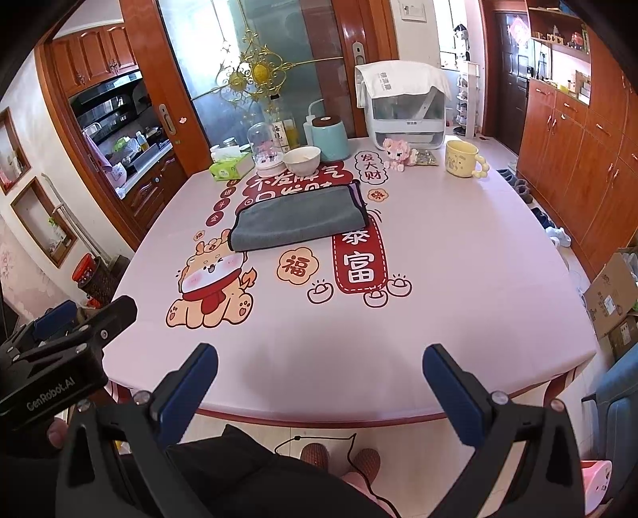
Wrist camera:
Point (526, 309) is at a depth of 31 centimeters.
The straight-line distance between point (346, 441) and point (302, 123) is 126 centimeters.
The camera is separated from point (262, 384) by 33 centimeters.
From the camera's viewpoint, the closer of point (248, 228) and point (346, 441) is point (248, 228).
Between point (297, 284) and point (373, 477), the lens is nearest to point (297, 284).
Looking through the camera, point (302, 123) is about 77 centimeters away.
